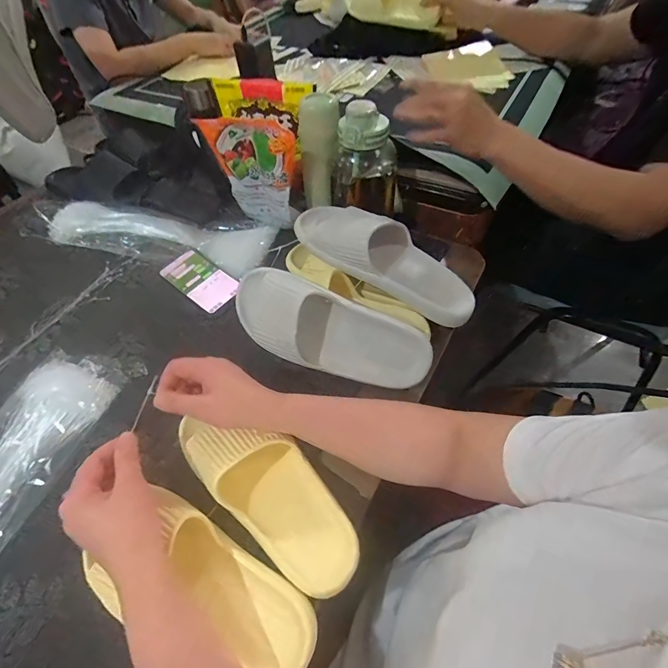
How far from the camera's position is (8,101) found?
0.684 m

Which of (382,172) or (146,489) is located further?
(382,172)

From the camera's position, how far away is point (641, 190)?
0.522 m

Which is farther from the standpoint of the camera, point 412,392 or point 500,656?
point 412,392

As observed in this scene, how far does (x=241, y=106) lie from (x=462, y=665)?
74.4 centimetres

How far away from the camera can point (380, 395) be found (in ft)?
1.602

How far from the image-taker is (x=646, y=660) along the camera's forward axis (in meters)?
0.182

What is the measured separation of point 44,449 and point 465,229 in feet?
2.219

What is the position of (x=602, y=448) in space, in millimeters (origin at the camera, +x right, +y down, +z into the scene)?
(201, 85, 283)

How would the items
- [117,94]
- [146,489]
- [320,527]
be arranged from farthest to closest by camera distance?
1. [117,94]
2. [320,527]
3. [146,489]

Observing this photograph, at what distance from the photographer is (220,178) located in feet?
2.524

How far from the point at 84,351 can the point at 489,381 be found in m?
1.156

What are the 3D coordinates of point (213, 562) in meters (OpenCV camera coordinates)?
(-0.119, 0.224, 0.370)

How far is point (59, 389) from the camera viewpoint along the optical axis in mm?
476

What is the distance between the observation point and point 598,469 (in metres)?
0.277

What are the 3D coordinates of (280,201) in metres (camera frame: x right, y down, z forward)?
(-0.092, -0.229, 0.644)

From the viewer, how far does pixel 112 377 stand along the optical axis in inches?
20.31

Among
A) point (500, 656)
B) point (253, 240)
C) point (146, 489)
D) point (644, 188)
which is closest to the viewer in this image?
point (500, 656)

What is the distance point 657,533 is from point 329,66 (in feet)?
3.526

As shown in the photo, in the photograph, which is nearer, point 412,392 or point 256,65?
point 412,392

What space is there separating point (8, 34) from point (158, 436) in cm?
74.4

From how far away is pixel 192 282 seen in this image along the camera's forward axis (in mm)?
621

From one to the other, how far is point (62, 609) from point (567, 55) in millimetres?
1274
